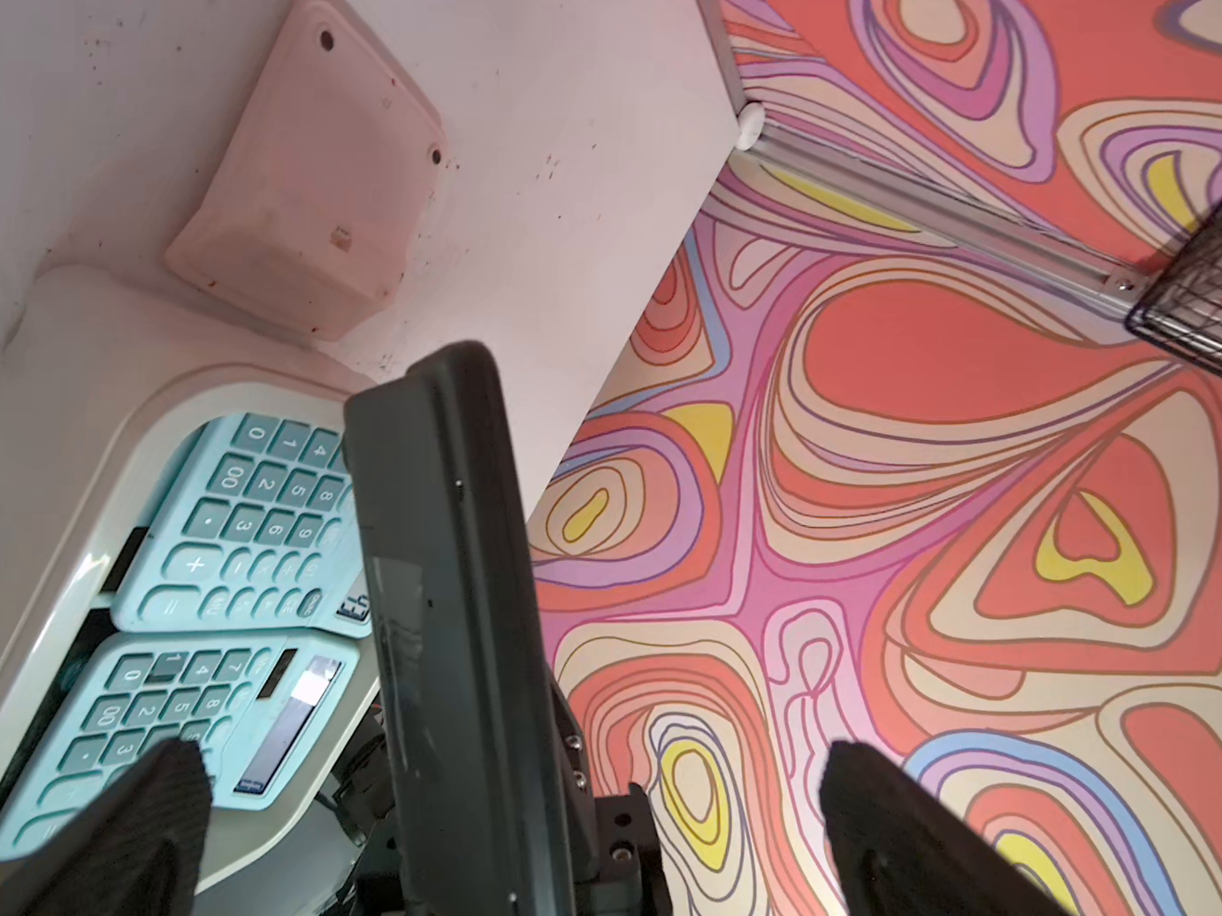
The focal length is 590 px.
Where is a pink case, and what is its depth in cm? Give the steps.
Location: (308, 166)
Opposite edges: (237, 124), (421, 218)
Size in pixels = sqrt((421 - 237)^2 + (218 - 124)^2) = 207 px
Actual size ≈ 10.8 cm
Depth = focal length * actual size / size in pixels = 590 * 10.8 / 207 = 30.8 cm
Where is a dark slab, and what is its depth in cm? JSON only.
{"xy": [454, 607], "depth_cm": 12.5}
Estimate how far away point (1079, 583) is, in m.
0.600
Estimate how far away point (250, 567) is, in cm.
28.9
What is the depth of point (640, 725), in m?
0.798
